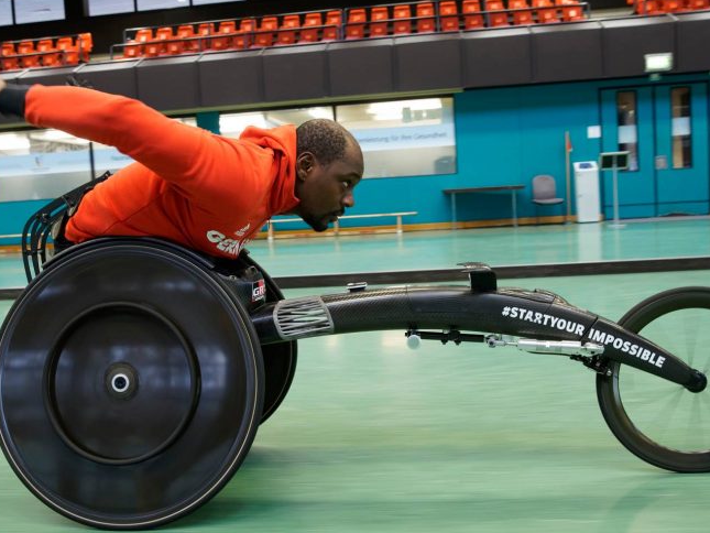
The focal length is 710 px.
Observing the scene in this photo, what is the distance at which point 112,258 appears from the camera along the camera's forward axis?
2.04 metres

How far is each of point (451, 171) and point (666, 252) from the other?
331 inches

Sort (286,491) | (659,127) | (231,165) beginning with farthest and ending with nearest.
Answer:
(659,127), (286,491), (231,165)

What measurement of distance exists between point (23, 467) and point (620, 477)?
1.82 m

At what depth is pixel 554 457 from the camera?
254cm

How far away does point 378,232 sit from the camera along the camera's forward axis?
15.7 m

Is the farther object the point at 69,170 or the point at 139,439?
the point at 69,170

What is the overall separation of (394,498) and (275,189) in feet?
3.36

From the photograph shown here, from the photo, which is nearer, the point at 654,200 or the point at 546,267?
the point at 546,267

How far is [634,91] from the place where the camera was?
15764mm

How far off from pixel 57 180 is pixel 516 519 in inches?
669

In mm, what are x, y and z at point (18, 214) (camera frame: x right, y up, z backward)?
(-8298, 1286, -17248)

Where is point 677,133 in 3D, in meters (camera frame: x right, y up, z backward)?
(7.04, 2.91, -15.84)

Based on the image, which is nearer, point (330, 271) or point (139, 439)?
point (139, 439)

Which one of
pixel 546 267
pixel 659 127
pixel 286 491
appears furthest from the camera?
pixel 659 127

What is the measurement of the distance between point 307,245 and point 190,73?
212 inches

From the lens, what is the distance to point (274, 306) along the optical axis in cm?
227

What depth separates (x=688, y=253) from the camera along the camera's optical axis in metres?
7.96

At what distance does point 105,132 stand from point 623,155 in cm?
1242

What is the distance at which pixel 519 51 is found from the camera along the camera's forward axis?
15068 mm

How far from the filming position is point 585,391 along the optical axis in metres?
3.38

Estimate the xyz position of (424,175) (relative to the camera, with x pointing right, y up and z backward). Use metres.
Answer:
(1.57, 2.07, -16.27)

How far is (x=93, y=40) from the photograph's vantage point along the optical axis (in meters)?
19.5
